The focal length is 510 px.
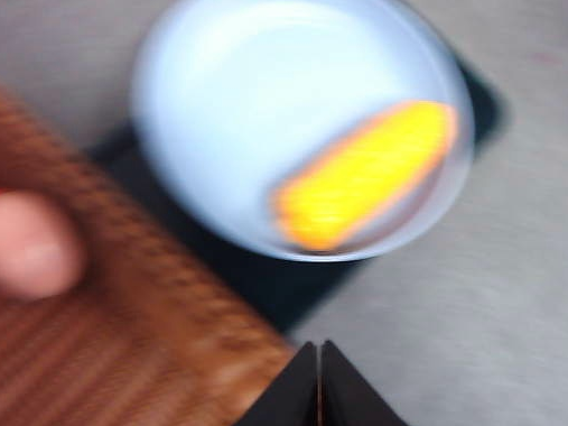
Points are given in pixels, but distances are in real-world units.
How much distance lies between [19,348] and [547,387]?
1.022 feet

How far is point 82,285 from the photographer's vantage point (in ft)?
0.970

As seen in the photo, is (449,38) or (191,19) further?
(449,38)

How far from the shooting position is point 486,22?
0.402 metres

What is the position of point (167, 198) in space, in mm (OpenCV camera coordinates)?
(-73, -9, 325)

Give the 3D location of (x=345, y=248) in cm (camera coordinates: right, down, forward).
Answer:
(3.7, 2.1, 30.5)

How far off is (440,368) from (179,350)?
15.8 cm

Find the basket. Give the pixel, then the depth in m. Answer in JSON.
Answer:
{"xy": [89, 345], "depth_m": 0.285}

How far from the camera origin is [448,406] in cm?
30.2

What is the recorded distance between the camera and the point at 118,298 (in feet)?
0.953

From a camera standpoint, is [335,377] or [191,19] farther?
[191,19]

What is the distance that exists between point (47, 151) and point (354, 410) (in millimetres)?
236

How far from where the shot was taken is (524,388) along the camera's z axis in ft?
1.012

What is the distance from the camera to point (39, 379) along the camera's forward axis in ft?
0.911

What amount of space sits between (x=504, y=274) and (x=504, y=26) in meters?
0.204

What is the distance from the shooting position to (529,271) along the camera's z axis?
1.093ft

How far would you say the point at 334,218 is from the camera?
29.0 cm

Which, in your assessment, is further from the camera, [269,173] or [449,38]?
[449,38]
